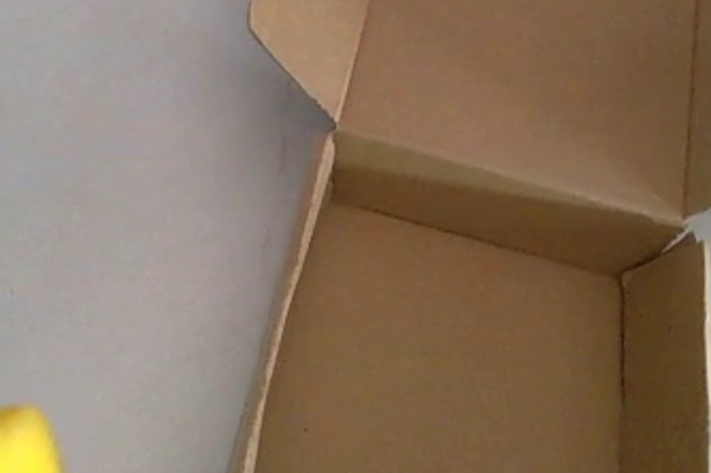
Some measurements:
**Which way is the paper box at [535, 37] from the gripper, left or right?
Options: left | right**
right

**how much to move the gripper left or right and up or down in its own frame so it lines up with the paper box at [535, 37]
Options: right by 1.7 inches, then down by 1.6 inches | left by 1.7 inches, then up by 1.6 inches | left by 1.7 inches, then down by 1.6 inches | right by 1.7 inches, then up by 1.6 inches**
right by 1.7 inches, then down by 1.6 inches

